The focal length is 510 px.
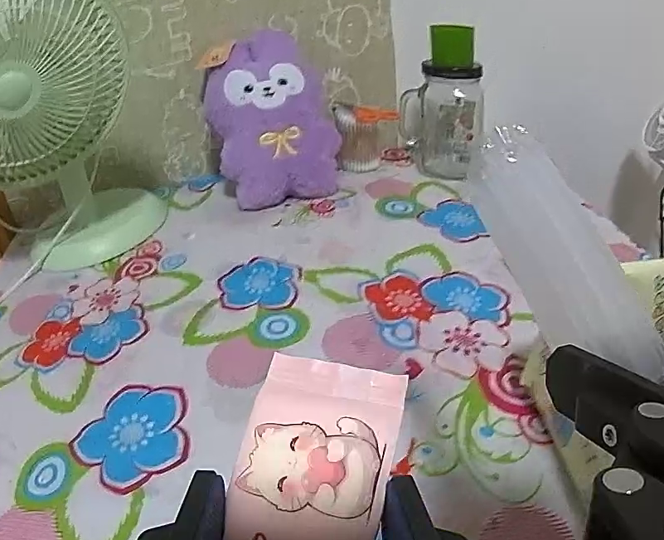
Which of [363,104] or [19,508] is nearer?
[19,508]

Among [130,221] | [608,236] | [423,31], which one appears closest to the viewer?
[608,236]

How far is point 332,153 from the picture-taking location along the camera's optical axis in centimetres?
58.1

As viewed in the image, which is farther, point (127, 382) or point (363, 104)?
point (363, 104)

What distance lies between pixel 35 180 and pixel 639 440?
505mm

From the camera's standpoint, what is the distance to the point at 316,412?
5.04 inches

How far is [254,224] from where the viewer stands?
540 millimetres

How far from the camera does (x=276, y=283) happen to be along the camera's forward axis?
0.441m

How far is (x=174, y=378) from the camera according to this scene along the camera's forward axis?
349mm

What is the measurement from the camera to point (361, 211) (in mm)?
548

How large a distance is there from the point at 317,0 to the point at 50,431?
0.576m

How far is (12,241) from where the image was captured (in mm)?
584

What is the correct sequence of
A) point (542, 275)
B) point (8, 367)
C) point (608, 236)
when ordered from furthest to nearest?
point (608, 236), point (8, 367), point (542, 275)

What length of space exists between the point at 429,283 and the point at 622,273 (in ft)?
0.997

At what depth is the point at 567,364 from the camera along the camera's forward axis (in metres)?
0.123

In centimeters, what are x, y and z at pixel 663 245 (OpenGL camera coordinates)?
(56.3, 6.4, -73.8)

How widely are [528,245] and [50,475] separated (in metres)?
0.306

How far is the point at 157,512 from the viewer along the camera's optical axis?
255mm

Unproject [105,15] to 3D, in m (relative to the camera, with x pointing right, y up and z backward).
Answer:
(-0.191, 0.234, -0.381)

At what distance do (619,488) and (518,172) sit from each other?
0.353ft

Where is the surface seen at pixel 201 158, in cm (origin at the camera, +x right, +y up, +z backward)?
(-17.5, 15.5, -67.0)

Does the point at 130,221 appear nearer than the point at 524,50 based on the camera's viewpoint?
Yes

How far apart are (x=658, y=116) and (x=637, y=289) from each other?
2.004 ft
